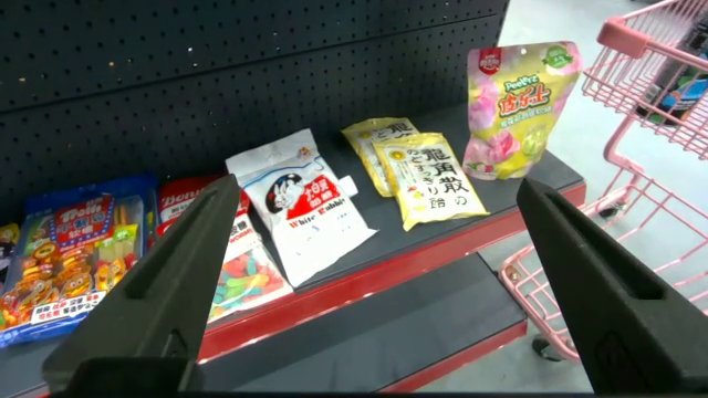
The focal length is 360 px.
Please compute the straight-line distance between the white bag at (304,205) and the cart at (653,66).
A. 20.6 in
B. 41.1 in
Answer: A
Please compute the straight-line distance between the point at (254,84) and the point at (214,139).
A. 4.3 in
B. 9.3 in
C. 20.2 in
D. 2.0 in
Answer: A
Please compute the straight-line distance between the point at (403,167) and the point at (172,90).
A. 29.8 in
B. 6.3 in
C. 13.7 in
D. 64.8 in
Answer: C
Please compute the straight-line distance between the point at (617,352) and the point at (131,33).
A. 21.4 in
B. 66.0 in
C. 37.6 in
D. 12.2 in
Answer: A
Work out whether the point at (617,352) or the point at (172,90) is the more distant one.
A. the point at (172,90)
B. the point at (617,352)
Answer: A
Could you estimate how far the point at (254,84) is from the camera?
A. 21.4 in
B. 2.4 in
C. 4.9 in
D. 10.3 in
Answer: A
